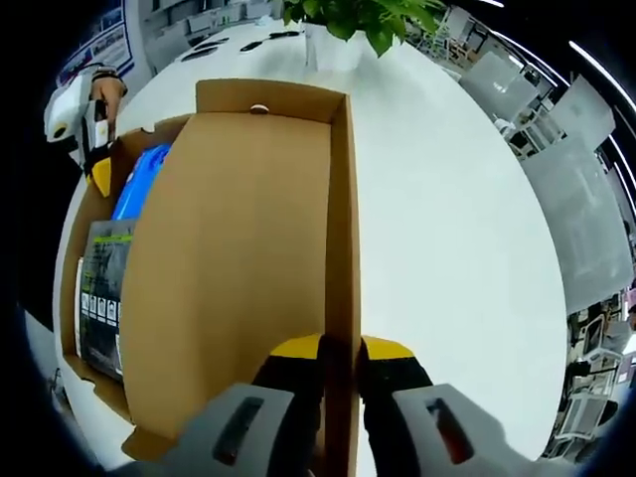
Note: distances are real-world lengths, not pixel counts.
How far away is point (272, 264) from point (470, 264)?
0.24 metres

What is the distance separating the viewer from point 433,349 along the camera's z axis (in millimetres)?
190

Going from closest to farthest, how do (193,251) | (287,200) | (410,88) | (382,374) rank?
1. (382,374)
2. (193,251)
3. (287,200)
4. (410,88)

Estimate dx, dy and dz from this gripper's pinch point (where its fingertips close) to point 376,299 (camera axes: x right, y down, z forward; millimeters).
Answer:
(32, 3, 76)

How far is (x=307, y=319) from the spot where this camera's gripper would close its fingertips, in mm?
29

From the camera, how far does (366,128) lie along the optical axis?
301 millimetres

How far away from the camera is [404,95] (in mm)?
377

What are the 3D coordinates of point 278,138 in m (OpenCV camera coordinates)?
(-0.052, -0.099, 0.179)

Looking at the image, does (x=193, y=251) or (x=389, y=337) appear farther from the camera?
(x=389, y=337)

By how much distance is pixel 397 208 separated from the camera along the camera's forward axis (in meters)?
0.25

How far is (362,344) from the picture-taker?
0.09 metres

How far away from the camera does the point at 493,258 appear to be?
245 millimetres

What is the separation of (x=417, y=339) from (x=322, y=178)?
18.6 centimetres

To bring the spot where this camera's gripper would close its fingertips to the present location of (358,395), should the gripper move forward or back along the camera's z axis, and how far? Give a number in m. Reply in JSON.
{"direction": "back", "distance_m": 0.048}

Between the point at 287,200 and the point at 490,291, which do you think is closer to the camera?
the point at 287,200

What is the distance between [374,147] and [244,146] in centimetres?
19.3

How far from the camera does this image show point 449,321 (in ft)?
0.67

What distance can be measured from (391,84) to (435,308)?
494 mm

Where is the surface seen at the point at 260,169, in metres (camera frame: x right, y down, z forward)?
(-0.059, -0.060, 0.159)

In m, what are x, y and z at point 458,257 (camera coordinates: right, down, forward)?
(0.162, 0.020, 0.236)

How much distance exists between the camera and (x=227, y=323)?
10.7cm

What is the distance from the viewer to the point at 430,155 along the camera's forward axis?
0.985ft

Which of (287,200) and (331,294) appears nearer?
(331,294)

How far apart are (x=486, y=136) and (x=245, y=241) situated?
1.939ft

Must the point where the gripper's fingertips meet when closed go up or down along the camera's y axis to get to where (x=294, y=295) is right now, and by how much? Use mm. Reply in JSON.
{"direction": "up", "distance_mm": 22}

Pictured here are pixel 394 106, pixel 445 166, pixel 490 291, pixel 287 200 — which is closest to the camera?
pixel 287 200

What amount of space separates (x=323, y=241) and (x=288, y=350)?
0.260 ft
